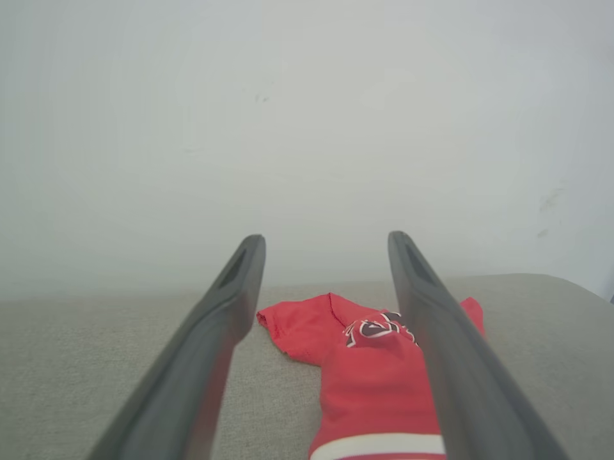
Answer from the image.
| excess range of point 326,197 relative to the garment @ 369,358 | 14.6 inches |
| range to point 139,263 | 21.9 inches |
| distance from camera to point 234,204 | 21.6 inches |
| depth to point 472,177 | 25.4 inches |
